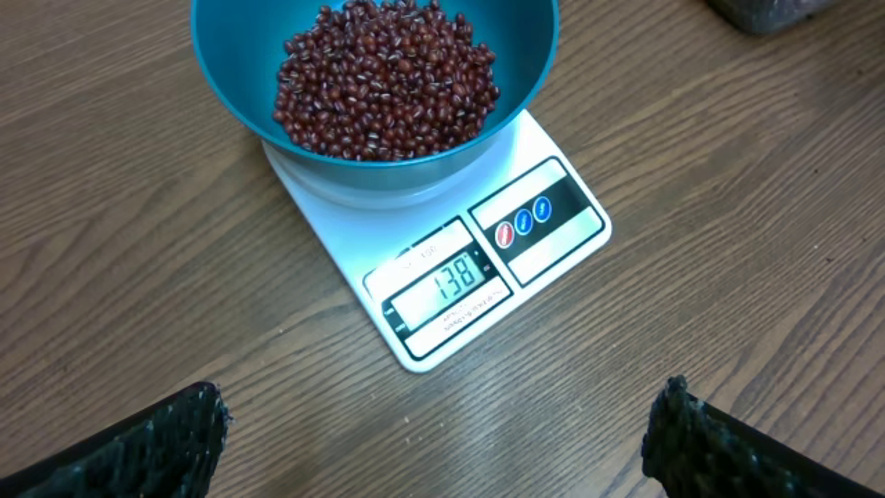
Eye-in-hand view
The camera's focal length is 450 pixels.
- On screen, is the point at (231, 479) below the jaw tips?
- Yes
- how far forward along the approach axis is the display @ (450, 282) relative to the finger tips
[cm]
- About 14.9 cm
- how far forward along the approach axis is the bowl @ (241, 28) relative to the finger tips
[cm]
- About 18.2 cm
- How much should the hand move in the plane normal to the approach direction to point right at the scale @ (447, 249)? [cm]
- Right: 0.2 cm, down: 4.0 cm
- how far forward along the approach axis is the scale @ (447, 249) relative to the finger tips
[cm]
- About 16.1 cm
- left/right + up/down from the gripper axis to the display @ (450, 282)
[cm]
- Right: 0.4 cm, down: 5.6 cm
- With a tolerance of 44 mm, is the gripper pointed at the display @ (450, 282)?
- No
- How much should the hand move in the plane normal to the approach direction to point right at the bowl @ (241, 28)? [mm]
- Left: 103 mm, up: 74 mm
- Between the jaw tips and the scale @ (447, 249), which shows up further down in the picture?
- The jaw tips
